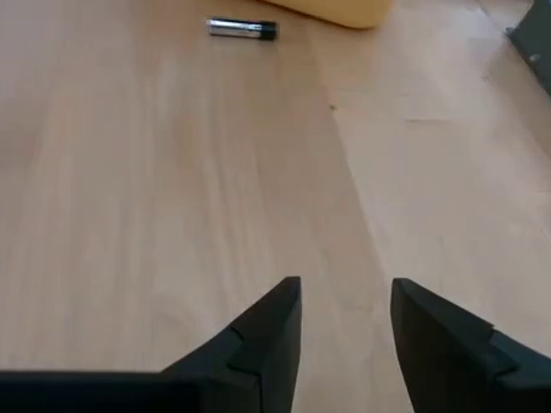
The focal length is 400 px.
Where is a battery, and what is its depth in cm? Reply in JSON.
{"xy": [258, 30], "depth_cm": 24.5}
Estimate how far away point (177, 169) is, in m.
0.18
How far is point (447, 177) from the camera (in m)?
0.22
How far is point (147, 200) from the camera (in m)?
0.17
